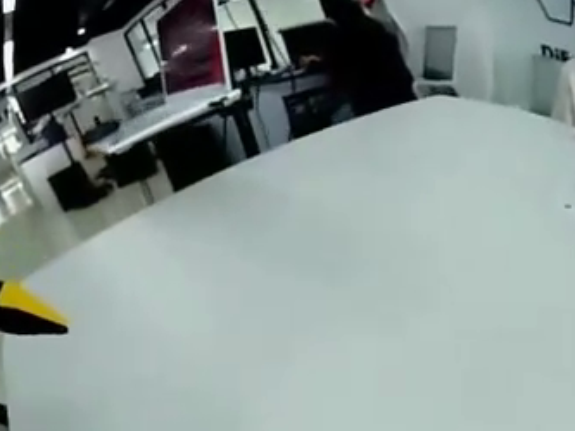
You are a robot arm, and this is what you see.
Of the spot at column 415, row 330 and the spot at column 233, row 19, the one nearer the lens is the spot at column 415, row 330.
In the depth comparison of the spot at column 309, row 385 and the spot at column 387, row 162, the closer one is the spot at column 309, row 385.
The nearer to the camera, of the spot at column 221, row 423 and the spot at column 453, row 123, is the spot at column 221, row 423.
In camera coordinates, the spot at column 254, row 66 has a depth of 2694 mm.
